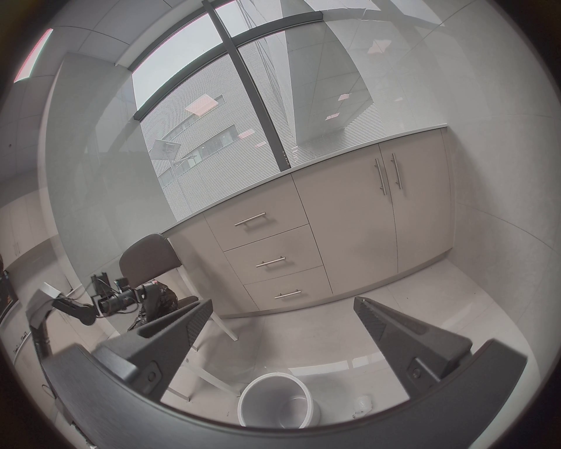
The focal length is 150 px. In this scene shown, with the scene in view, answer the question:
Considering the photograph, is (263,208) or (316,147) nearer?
(263,208)

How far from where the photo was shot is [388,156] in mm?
495

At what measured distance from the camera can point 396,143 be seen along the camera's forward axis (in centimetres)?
47.0

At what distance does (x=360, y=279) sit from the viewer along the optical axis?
0.702m

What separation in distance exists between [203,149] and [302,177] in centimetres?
92.2

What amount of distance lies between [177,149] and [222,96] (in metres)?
0.573

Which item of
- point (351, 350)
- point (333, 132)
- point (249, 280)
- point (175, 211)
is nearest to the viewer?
point (351, 350)

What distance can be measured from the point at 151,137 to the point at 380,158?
178.1cm

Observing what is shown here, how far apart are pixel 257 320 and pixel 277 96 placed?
154.2 cm

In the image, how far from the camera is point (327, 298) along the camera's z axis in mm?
836

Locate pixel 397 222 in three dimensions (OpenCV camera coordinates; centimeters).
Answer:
(52.8, -1.0, 58.0)

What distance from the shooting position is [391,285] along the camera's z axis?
0.746m

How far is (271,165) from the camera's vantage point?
40.13 inches

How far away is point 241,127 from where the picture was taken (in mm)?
946

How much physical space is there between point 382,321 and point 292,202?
1.862 ft

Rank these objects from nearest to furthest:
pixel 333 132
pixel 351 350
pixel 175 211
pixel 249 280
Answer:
pixel 351 350, pixel 249 280, pixel 333 132, pixel 175 211

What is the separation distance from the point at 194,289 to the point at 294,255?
1.778ft

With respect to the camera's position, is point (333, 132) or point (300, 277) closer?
point (300, 277)

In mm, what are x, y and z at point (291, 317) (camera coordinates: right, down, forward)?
(72, 578, 862)

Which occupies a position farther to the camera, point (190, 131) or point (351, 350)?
point (190, 131)

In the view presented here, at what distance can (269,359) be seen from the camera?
0.625m

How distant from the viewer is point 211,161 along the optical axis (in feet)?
3.474

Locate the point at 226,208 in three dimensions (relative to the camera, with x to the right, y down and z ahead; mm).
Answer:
(-239, -72, 652)
